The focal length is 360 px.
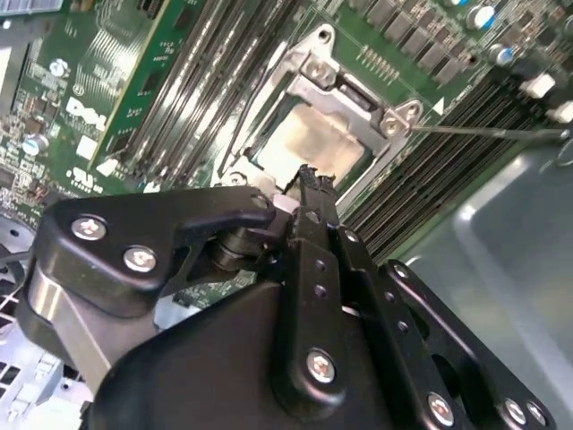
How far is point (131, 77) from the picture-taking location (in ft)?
0.444

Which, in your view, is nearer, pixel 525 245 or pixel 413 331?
pixel 413 331

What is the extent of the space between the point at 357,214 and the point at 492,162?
0.249 feet

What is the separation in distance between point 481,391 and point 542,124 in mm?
148

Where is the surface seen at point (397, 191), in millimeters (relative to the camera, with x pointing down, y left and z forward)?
(-12, -63, 198)

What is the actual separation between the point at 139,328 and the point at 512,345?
5.73 inches

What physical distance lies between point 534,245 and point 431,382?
0.407ft

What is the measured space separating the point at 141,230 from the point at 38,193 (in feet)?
0.560

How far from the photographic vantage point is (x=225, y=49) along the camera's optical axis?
158mm

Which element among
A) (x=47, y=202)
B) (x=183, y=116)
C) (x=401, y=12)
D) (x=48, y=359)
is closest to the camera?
(x=401, y=12)

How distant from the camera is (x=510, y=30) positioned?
15.4 centimetres

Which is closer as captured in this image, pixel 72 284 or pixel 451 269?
pixel 72 284

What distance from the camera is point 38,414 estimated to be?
0.181 metres

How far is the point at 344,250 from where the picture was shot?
115mm

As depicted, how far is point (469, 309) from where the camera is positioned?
6.58 inches

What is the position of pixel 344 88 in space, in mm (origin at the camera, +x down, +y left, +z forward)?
(-58, -28, 165)

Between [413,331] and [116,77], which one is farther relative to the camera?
[116,77]

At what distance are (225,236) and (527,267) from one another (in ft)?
0.448

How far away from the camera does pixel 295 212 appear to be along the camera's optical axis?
0.124 m

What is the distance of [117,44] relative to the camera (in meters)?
0.159

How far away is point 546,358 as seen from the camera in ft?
0.430

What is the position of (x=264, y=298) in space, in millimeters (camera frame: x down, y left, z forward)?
(19, 5, 81)

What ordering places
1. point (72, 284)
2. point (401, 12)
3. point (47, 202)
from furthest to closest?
point (47, 202) → point (401, 12) → point (72, 284)
